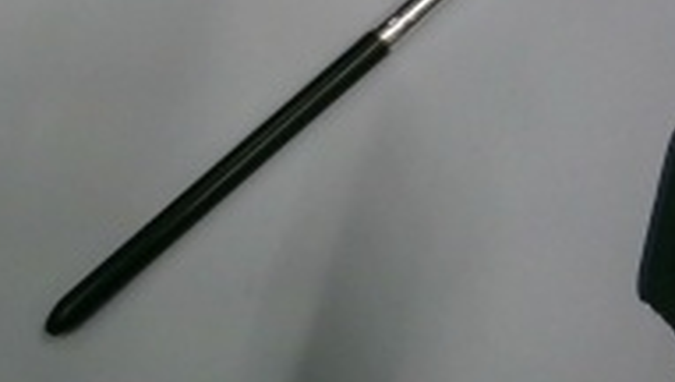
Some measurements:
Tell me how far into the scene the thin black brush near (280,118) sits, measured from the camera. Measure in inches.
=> 7.2 in
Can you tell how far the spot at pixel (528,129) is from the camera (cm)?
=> 19.0 cm
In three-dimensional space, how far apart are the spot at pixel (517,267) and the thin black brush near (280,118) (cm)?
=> 6.4 cm
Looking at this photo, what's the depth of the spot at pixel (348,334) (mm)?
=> 176 mm
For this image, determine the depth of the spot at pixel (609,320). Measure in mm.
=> 181 mm
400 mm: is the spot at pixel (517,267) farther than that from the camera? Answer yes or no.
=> no
